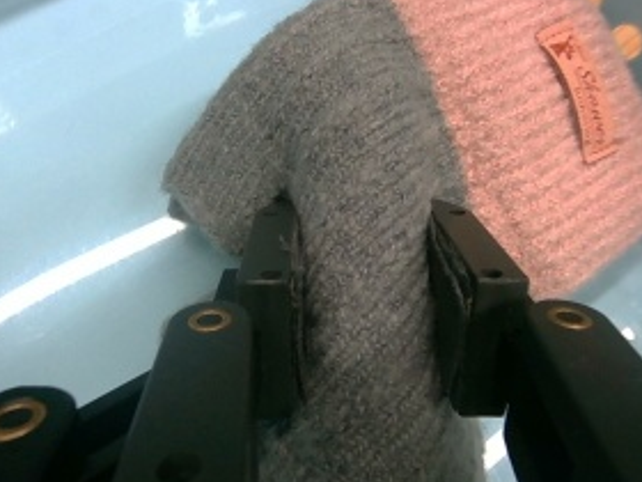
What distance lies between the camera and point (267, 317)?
0.256ft

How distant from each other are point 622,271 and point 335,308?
105 mm

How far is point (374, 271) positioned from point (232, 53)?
3.90 inches

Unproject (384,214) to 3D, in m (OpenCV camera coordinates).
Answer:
(0.012, -0.005, 0.094)

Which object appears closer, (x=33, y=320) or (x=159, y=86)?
(x=33, y=320)

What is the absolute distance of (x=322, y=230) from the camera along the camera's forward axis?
0.308 ft

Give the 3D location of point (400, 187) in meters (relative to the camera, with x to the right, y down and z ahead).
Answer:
(0.015, -0.010, 0.096)

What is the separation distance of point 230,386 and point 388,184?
5.2cm

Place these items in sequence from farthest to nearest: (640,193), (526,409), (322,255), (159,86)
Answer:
(159,86)
(640,193)
(322,255)
(526,409)

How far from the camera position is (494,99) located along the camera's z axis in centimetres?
12.0

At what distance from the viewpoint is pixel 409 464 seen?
0.282 ft

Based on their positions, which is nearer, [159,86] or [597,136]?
[597,136]

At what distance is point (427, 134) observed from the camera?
104mm

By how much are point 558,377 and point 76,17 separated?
16.4 centimetres

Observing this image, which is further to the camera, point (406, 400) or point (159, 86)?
point (159, 86)

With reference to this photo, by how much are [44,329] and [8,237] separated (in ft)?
0.09

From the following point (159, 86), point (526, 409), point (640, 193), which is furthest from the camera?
point (159, 86)

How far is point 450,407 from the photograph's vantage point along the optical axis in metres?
0.09

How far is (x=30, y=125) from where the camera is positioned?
0.14 meters

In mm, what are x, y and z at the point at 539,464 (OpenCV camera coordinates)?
(29, 30, 64)

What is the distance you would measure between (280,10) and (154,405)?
5.59 inches

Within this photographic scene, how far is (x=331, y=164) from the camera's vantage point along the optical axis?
9.6cm

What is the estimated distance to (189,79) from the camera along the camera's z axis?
0.15m
